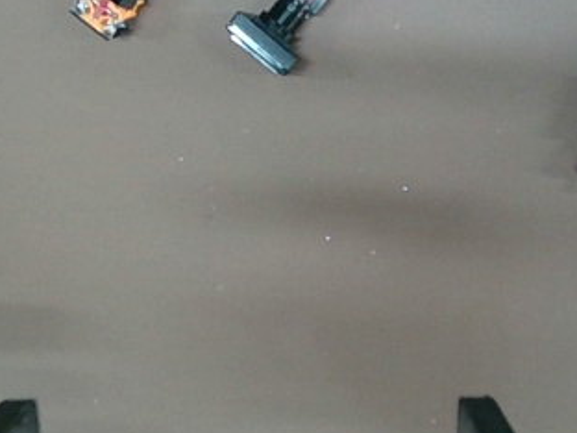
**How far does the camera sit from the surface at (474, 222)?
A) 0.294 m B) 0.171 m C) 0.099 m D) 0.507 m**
D) 0.507 m

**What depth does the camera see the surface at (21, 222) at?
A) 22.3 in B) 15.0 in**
A) 22.3 in

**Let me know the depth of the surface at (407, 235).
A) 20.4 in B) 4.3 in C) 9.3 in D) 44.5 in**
A) 20.4 in

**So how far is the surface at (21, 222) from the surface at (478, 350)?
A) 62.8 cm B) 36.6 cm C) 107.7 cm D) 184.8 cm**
B) 36.6 cm

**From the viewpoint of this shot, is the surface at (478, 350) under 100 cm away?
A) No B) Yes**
B) Yes

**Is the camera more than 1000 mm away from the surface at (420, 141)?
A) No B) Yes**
A) No

